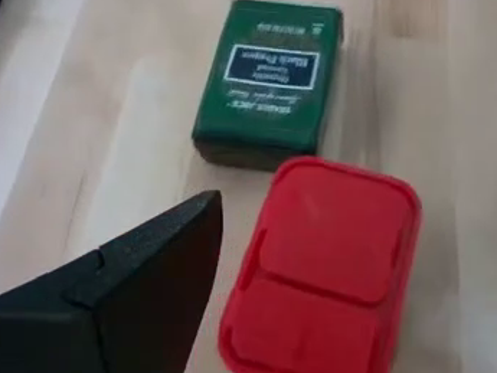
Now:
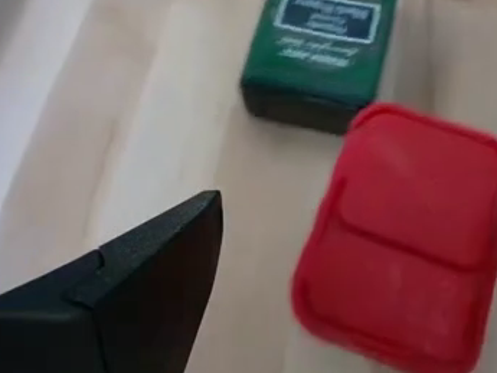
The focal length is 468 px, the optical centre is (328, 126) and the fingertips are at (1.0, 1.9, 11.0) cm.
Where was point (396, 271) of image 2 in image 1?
[309, 312]
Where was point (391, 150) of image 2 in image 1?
[307, 199]
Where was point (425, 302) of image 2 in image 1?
[335, 338]
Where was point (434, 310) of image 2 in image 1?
[342, 345]
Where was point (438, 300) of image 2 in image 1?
[346, 335]
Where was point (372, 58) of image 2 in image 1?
[313, 103]
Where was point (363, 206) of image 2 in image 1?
[281, 254]
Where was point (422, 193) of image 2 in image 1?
[334, 238]
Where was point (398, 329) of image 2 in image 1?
[310, 365]
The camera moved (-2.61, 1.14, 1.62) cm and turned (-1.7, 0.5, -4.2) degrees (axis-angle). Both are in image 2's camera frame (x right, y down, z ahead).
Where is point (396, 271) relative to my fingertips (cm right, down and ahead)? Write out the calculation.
Same point in image 1: (309, 312)
Lens distortion: small
Without the rotation = (309, 312) rotated by (1.7, -0.5, 4.2) degrees = (292, 294)
Disparity in x = 292 - 396 = -104 px
Pixels from centre = 292 - 328 = -36 px
Depth = (focal length * move right - pixels from centre * move ahead) / disparity = (468 * (-2.61) - (-36) * 1.62) / (-104) = (-1221.48 - (-58.32)) / (-104) = -1163.16 / (-104) = 11.2 cm
Right of the camera = (x - centre x) * depth / focal length = (396 - 328) * 11.2 / 468 = 1.6 cm
Down from the camera = (y - centre y) * depth / focal length = (271 - 126) * 11.2 / 468 = 3.5 cm
Offset = (right, down, depth) - fingertips = (1.6, 3.5, 11.2) - (1.0, 1.9, 11.0) = (0.6, 1.6, 0.2) cm
Is that point where the fingertips would close? maybe
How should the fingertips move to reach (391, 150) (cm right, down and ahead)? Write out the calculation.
Same point in image 1: (307, 199)
Lens distortion: small
Without the rotation = (307, 199) rotated by (1.7, -0.5, 4.2) degrees = (298, 183)
Disparity in x = 298 - 391 = -93 px
Pixels from centre = 298 - 328 = -30 px
Depth = (focal length * move right - pixels from centre * move ahead) / disparity = (468 * (-2.61) - (-30) * 1.62) / (-93) = (-1221.48 - (-48.6)) / (-93) = -1172.88 / (-93) = 12.6 cm
Right of the camera = (x - centre x) * depth / focal length = (391 - 328) * 12.6 / 468 = 1.7 cm
Down from the camera = (y - centre y) * depth / focal length = (150 - 126) * 12.6 / 468 = 0.6 cm
Offset = (right, down, depth) - fingertips = (1.7, 0.6, 12.6) - (1.0, 1.9, 11.0) = (0.7, -1.3, 1.6) cm
Is that point where the fingertips would close? no
